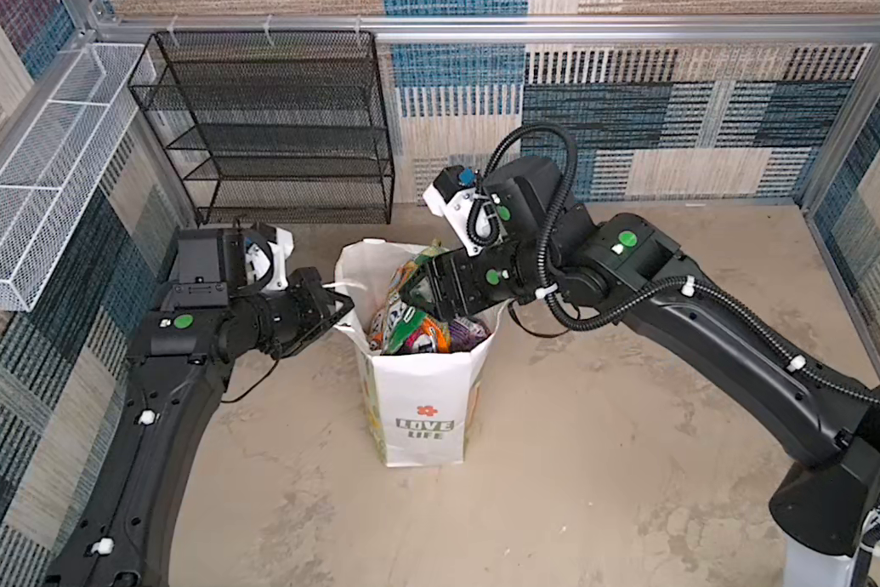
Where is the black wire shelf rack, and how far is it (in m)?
(259, 127), 1.129 m
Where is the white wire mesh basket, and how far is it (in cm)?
(3, 257), 71.3 cm
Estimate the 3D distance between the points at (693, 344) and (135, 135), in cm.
98.0
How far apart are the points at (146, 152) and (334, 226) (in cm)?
34.1
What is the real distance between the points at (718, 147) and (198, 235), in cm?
95.3
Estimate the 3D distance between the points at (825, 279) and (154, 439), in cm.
109.8
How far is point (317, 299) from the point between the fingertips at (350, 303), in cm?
10.3
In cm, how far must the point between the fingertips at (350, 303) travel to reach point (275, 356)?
11.2
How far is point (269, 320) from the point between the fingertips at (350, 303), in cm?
14.5
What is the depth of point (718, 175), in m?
1.253
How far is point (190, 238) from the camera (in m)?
0.591
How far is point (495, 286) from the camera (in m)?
0.628
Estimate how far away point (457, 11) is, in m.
0.977
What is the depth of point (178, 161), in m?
1.173
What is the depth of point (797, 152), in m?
1.211
